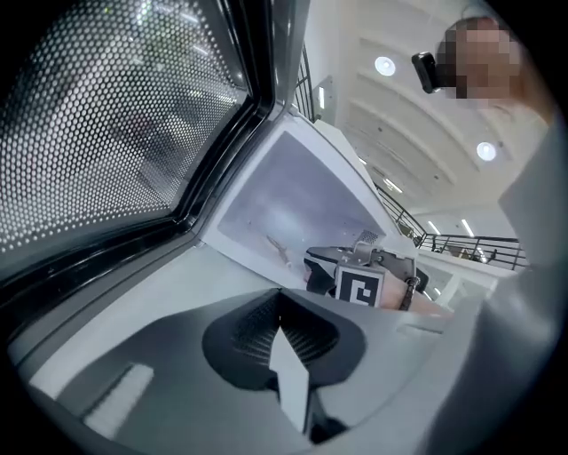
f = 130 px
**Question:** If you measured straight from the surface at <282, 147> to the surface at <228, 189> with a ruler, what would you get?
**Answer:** 99 millimetres.

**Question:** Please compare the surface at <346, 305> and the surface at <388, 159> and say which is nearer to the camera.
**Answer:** The surface at <346, 305>.

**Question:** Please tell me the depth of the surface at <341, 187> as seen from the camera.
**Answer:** 206 millimetres.

